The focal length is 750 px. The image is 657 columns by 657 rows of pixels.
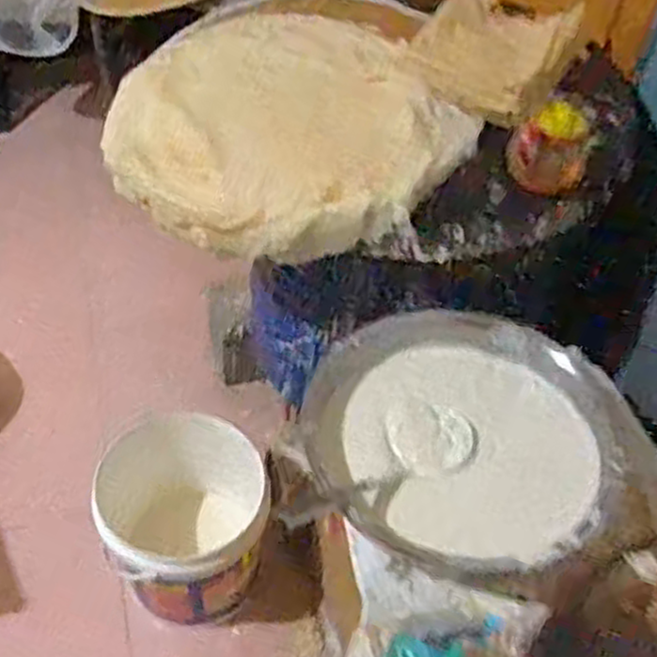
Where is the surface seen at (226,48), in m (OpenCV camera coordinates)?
(-0.168, -0.430, 1.272)

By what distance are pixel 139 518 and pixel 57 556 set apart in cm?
28.0

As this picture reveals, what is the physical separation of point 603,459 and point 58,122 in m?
2.08

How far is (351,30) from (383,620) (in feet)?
2.90

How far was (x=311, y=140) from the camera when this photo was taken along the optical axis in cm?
111.3

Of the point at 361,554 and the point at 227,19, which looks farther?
the point at 227,19

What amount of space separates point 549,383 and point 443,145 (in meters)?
0.35

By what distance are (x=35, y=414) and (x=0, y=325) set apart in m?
0.83

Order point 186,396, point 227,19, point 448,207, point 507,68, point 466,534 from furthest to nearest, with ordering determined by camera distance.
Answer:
point 186,396 → point 227,19 → point 507,68 → point 448,207 → point 466,534

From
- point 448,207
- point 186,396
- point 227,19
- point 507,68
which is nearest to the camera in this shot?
point 448,207

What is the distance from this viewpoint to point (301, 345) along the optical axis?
1363 millimetres

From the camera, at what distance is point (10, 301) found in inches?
99.33

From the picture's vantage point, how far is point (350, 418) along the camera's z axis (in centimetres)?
100.2

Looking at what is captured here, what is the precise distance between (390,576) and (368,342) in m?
0.33

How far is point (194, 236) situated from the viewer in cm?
105.4

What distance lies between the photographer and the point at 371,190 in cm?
103.1

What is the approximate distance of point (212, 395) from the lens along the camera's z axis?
6.923 feet

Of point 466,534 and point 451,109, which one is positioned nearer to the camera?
point 466,534

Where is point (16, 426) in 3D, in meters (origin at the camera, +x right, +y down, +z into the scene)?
(-0.764, 0.236, 1.747)

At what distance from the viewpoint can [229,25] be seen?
1.32 meters

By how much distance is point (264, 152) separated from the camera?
1104 mm

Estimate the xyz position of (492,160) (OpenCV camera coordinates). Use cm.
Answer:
(21.2, -21.6, 111.1)

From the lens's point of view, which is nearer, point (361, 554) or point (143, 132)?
point (361, 554)
